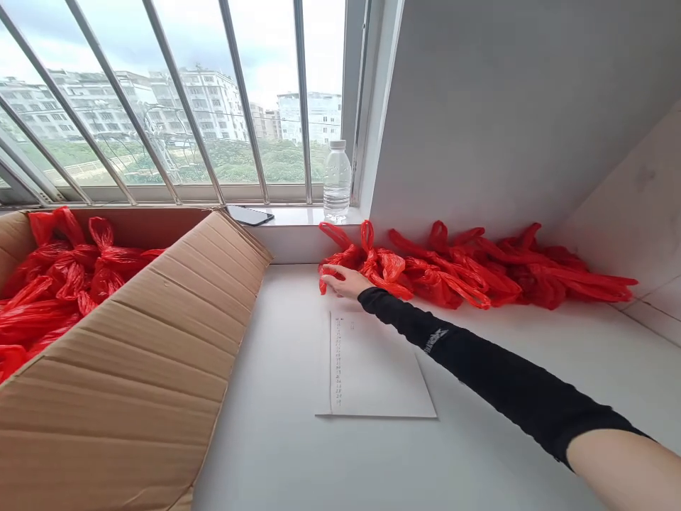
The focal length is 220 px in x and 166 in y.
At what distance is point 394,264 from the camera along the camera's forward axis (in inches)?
19.30

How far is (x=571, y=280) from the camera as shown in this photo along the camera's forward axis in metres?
0.479

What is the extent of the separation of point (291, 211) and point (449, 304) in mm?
530

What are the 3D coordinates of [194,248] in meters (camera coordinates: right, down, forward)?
(-0.230, -0.015, 0.338)

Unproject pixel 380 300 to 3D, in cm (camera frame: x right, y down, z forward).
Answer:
(6.0, 9.1, 35.0)

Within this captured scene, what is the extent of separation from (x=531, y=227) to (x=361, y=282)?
551mm

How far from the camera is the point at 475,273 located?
48.8cm

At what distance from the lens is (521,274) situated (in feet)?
1.874

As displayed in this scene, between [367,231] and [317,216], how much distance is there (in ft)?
0.750

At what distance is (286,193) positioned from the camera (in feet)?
2.410

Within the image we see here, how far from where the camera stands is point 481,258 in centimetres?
60.7

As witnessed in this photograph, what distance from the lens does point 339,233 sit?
0.553 meters

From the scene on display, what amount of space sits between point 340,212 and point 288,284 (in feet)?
0.895

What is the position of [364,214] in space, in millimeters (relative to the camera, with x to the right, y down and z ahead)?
(64, -151, 626)

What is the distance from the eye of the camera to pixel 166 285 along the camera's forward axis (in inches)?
10.41

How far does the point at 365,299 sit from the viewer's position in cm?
36.7
